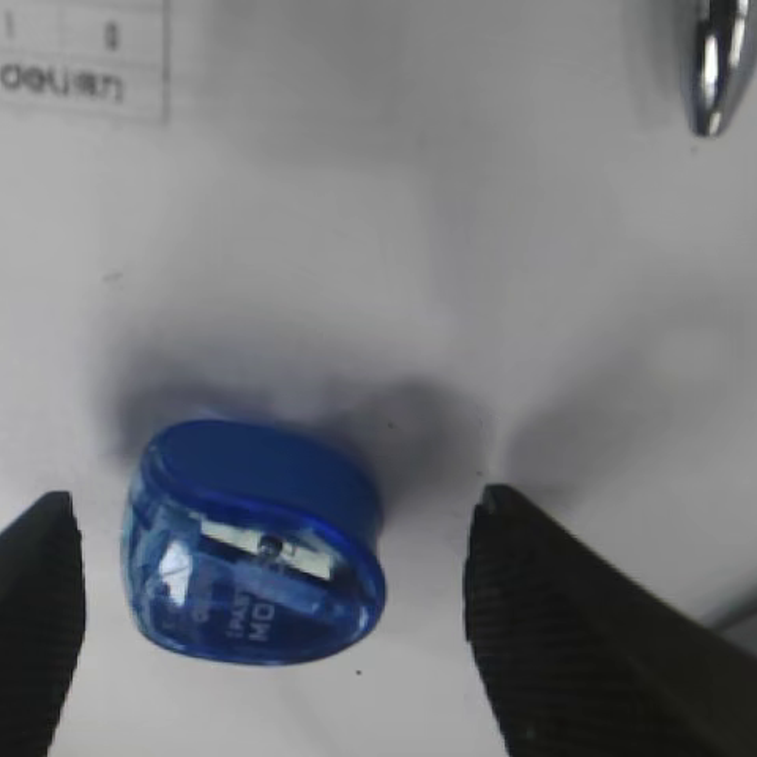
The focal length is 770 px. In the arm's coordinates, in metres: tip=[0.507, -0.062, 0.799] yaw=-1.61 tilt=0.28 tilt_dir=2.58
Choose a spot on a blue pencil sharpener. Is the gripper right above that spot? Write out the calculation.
Blue pencil sharpener: at (249, 546)
Going straight down, the gripper lands at: (270, 510)
Offset right in the picture ≈ -0.002 m
Offset up in the picture ≈ 0.003 m
Picture right, in the arm's axes = (cos(yaw), sin(yaw)) = (cos(-1.61), sin(-1.61)) = (-0.039, -0.999)
Picture up, in the arm's axes = (-sin(yaw), cos(yaw)) = (0.999, -0.039)
Move = offset right × picture right + offset up × picture up = -0.002 × (-0.039, -0.999) + 0.003 × (0.999, -0.039) = (0.003, 0.002) m
Goal = tip + move = (0.507, -0.062) + (0.003, 0.002) = (0.510, -0.060) m
Distance to move = √(0.003² + 0.002²) = 0.004 m
Lined up (within 0.02 m)? 0.004 < 0.02, so yes
